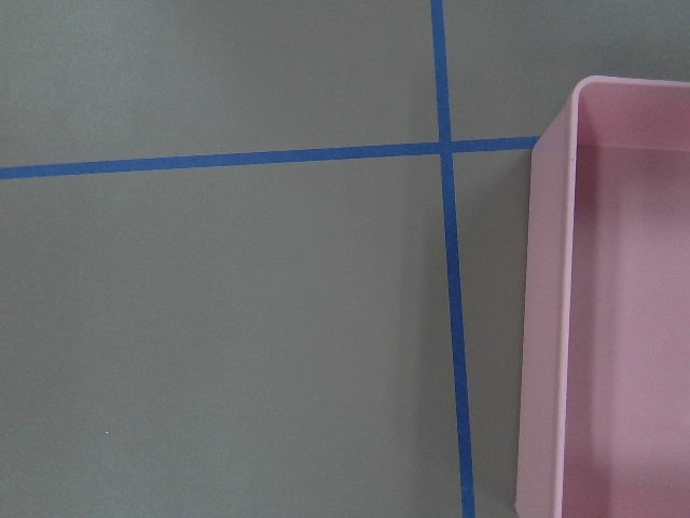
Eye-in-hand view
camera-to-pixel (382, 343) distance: 40.5 cm.
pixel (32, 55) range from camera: 43.1 cm.
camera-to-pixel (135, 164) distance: 42.1 cm.
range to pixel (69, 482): 40.5 cm.
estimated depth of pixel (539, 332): 35.4 cm.
